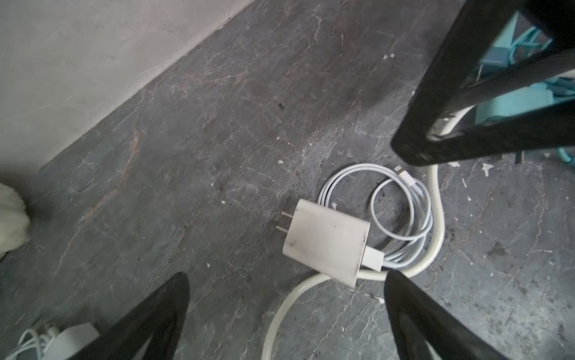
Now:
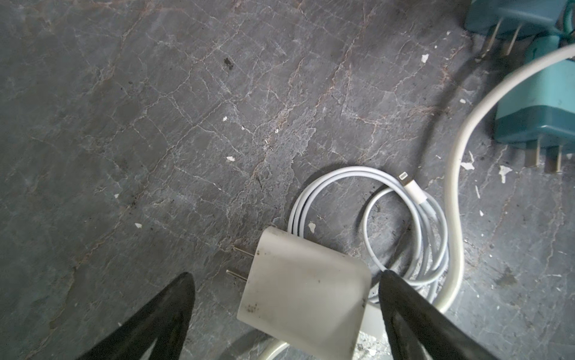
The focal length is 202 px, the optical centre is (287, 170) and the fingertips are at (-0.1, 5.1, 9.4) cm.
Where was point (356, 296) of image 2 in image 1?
[360, 236]
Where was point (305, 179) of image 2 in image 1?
[329, 174]
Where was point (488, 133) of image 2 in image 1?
[469, 140]
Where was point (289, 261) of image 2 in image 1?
[315, 214]
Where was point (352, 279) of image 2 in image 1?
[357, 226]
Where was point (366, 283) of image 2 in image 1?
[366, 230]
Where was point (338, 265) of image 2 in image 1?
[348, 219]
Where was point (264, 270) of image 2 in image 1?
[300, 220]
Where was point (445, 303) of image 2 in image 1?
[430, 253]
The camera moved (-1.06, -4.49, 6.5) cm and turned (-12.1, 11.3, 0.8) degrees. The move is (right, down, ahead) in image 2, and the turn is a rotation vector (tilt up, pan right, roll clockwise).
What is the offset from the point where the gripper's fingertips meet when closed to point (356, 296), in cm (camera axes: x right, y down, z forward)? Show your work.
Same point in image 1: (360, 236)
Lens distortion: small
With the camera's turn undone = (360, 236) rotated by (12.1, -11.3, -0.8) degrees = (316, 188)
Parallax in y = 188 - 296 = -108 px
Pixels from centre = 188 - 170 = 18 px
Depth = (focal length × move down - pixels from centre × move ahead) / parallax = (202 × (-4.49) - 18 × 6.5) / (-108) = (-906.98 - 117) / (-108) = -1023.98 / (-108) = 9.5 cm
Right of the camera ≈ 3.2 cm
Down from the camera ≈ 5.5 cm
From the fingertips = (right, down, depth) - fingertips = (3.2, 5.5, 9.5) - (-0.1, 5.1, 9.4) = (3.3, 0.4, 0.1) cm
Between the fingers? maybe
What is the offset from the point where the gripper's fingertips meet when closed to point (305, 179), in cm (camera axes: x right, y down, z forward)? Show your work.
Same point in image 1: (329, 174)
Lens distortion: small
With the camera's turn undone = (329, 174) rotated by (12.1, -11.3, -0.8) degrees = (289, 131)
Parallax in y = 131 - 179 = -48 px
Pixels from centre = 131 - 170 = -39 px
Depth = (focal length × move down - pixels from centre × move ahead) / parallax = (202 × (-4.49) - (-39) × 6.5) / (-48) = (-906.98 - (-253.5)) / (-48) = -653.48 / (-48) = 13.6 cm
Right of the camera = (x - centre x) × depth / focal length = (305 - 287) × 13.6 / 202 = 1.2 cm
Down from the camera = (y - centre y) × depth / focal length = (179 - 170) × 13.6 / 202 = 0.6 cm
From the fingertips = (right, down, depth) - fingertips = (1.2, 0.6, 13.6) - (-0.1, 5.1, 9.4) = (1.3, -4.5, 4.2) cm
Between the fingers? no
